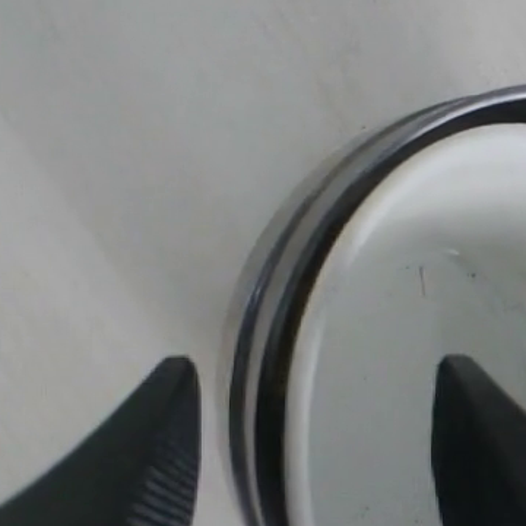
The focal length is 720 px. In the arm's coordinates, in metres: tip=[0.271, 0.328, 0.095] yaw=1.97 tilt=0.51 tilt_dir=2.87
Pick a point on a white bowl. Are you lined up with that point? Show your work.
White bowl: at (519, 333)
Going straight down, the gripper lands at: (306, 395)
Error right in the picture ≈ 0.084 m
Error up in the picture ≈ 0.001 m
Picture right, in the arm's axes = (cos(yaw), sin(yaw)) = (cos(1.97), sin(1.97)) = (-0.389, 0.921)
Picture up, in the arm's axes = (-sin(yaw), cos(yaw)) = (-0.921, -0.389)
Move = error right × picture right + error up × picture up = 0.084 × (-0.389, 0.921) + 0.001 × (-0.921, -0.389) = (-0.034, 0.077) m
Goal = tip + move = (0.271, 0.328) + (-0.034, 0.077) = (0.237, 0.405) m
Length of the move = √((-0.034)² + 0.077²) = 0.084 m
Lined up (within 0.02 m)? 0.084 ≥ 0.02, so no
